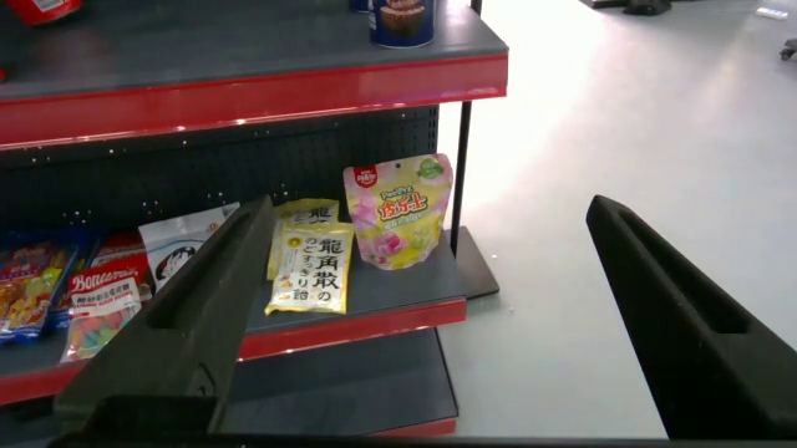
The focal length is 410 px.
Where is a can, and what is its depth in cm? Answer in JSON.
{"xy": [391, 20], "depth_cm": 37.8}
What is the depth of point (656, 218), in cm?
168.1
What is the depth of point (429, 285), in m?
0.725
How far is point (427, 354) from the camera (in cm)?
108.8
